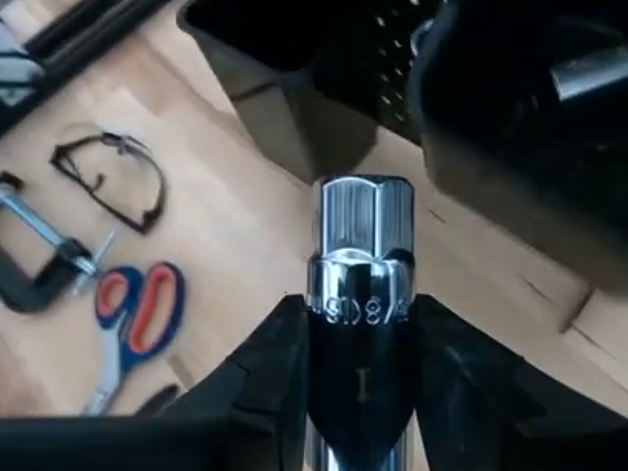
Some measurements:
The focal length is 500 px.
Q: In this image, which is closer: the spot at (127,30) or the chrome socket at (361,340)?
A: chrome socket at (361,340)
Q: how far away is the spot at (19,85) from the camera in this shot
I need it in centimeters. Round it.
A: 52
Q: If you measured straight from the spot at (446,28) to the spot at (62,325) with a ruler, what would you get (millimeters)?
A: 402
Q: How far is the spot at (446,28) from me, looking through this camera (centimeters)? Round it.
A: 14
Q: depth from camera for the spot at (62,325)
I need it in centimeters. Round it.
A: 42
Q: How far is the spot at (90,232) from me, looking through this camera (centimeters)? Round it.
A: 45
